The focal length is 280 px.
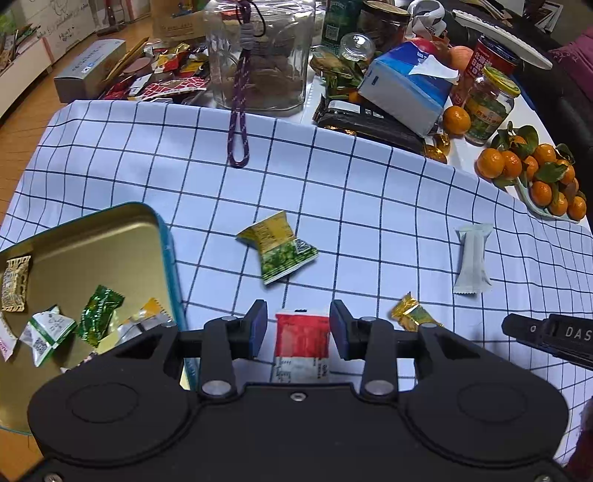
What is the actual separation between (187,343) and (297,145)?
0.224 m

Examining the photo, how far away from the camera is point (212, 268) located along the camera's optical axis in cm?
23.7

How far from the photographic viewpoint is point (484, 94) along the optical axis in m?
0.283

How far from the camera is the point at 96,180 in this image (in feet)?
0.788

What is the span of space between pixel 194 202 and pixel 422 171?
24.2 centimetres

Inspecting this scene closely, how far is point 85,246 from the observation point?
0.230 metres

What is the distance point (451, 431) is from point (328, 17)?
495mm

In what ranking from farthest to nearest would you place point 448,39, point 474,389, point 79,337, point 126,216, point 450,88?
point 448,39, point 450,88, point 126,216, point 79,337, point 474,389

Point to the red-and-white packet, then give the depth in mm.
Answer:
(302, 342), 204 mm

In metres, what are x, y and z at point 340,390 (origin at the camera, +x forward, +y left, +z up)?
(0.060, -0.010, -0.036)

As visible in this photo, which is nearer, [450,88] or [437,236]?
[437,236]

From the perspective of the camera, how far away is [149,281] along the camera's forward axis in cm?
22.4

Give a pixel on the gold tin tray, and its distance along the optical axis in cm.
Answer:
(162,230), 21.7 cm

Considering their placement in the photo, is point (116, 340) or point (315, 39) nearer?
point (116, 340)

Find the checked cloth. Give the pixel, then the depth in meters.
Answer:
[370, 207], 0.276 meters

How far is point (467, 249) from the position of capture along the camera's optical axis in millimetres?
249

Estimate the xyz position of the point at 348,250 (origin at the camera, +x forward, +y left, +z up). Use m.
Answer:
(0.256, -0.046, -0.008)

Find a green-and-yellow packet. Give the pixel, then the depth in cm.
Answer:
(278, 248), 21.9 cm

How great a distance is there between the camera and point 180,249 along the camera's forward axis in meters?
0.242

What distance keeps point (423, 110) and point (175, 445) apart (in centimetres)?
34.7

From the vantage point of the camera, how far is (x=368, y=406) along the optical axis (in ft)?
0.177

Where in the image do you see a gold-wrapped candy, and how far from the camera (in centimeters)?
(411, 315), 21.6 centimeters
